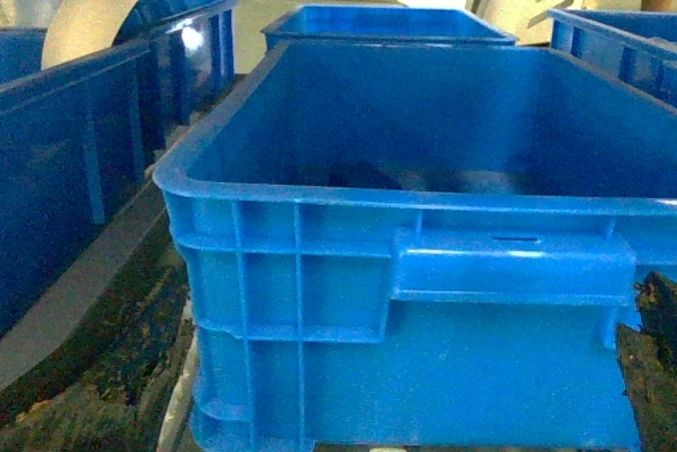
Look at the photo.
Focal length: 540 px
the bright-blue ribbed crate located at (417, 230) distance from lens	23.2cm
the bright-blue ribbed crate located at (417, 230) left-right relation to gripper	right
